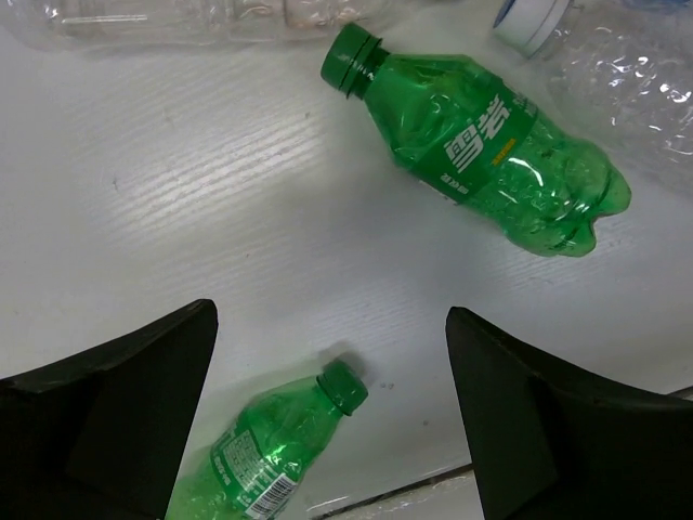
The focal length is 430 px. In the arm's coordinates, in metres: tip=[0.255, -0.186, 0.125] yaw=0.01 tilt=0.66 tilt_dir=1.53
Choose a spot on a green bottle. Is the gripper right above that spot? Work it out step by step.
Green bottle: pixel (470, 135)
Where the gripper would land: (330, 249)
Error right in the picture ≈ 0.063 m
Error up in the picture ≈ 0.063 m
Picture right, in the arm's axes = (cos(yaw), sin(yaw)) = (cos(0.01), sin(0.01)) = (1.000, 0.010)
Picture up, in the arm's axes = (-sin(yaw), cos(yaw)) = (-0.010, 1.000)
Move = error right * picture right + error up * picture up = 0.063 * (1.000, 0.010) + 0.063 * (-0.010, 1.000) = (0.062, 0.064) m
Goal = tip + move = (0.255, -0.186) + (0.062, 0.064) = (0.317, -0.122) m
Length of the move = sqrt(0.062^2 + 0.064^2) = 0.089 m
Lined up (within 0.02 m)? 0.089 >= 0.02, so no
